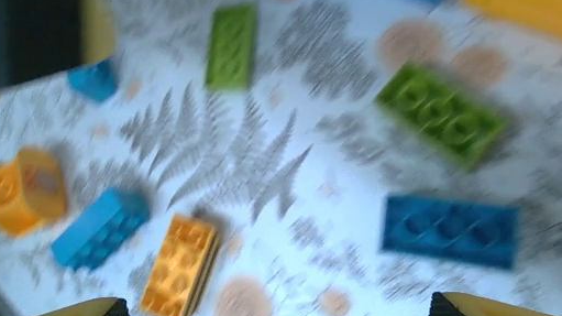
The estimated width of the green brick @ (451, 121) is 32 mm.
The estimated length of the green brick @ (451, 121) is 63 mm.
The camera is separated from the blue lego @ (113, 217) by 282 mm.
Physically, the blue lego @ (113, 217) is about 68 mm in length.
